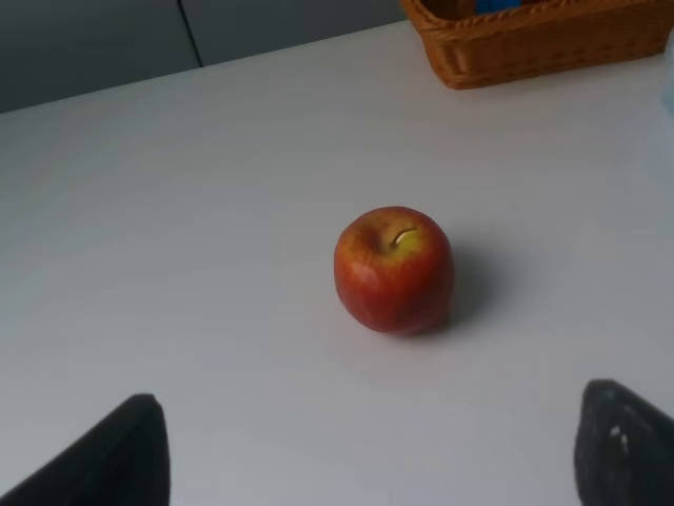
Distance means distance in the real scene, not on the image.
Prompt: Measure pixel (259,97) to pixel (18,221), straight line.
Response: Approximately 248 mm.

Prompt: Tell me the distance from the viewpoint to pixel (18,221).
Response: Looks like 569 mm.

Prompt: What's the camera depth reading for pixel (180,180)?
Response: Approximately 572 mm.

